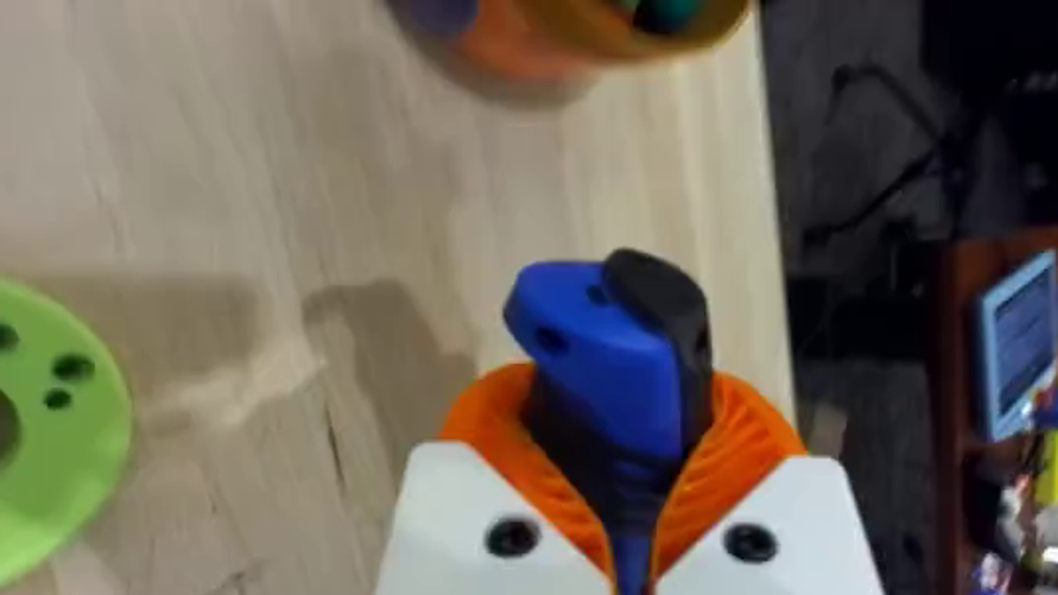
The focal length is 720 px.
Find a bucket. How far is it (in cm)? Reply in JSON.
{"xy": [542, 40], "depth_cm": 24.9}
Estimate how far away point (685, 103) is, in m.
0.402
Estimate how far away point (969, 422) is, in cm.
103.6
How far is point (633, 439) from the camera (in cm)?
16.3
